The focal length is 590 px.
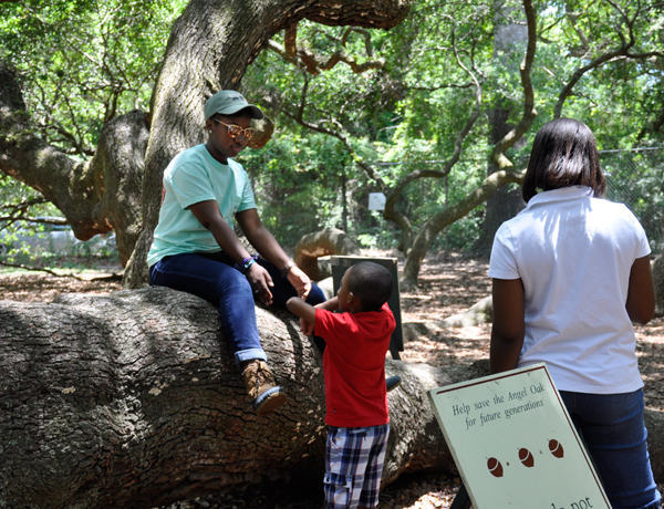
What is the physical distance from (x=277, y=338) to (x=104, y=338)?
2.49 ft

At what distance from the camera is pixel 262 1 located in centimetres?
495

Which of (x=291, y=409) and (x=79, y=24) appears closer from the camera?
(x=291, y=409)

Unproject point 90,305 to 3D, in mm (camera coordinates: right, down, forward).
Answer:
(-1053, 224, 2572)

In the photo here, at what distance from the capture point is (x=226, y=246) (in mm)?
2674

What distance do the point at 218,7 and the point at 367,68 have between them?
18.6ft

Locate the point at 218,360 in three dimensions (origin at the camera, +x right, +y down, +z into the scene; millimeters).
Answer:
(-482, 449, 2508)

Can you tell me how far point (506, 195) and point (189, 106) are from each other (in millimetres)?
12703

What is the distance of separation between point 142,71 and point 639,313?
9.77 meters

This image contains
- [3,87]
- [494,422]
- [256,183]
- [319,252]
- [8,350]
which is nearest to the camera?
[494,422]

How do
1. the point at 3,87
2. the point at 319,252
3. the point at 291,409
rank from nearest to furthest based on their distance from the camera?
1. the point at 291,409
2. the point at 3,87
3. the point at 319,252

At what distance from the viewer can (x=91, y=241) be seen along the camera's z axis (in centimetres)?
1806

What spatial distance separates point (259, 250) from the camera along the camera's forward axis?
9.89 feet

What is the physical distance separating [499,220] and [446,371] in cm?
1293

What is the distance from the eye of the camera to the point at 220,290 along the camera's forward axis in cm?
258

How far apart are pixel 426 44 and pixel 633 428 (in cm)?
1103

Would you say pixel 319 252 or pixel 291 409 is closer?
pixel 291 409

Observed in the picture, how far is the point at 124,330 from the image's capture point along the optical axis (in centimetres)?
244

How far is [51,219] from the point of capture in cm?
1021

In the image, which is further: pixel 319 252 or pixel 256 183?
pixel 256 183

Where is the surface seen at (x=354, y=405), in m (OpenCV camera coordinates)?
(0.09, 0.60, 2.35)

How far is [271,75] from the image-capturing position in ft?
35.4

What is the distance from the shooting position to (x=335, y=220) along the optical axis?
1795 centimetres
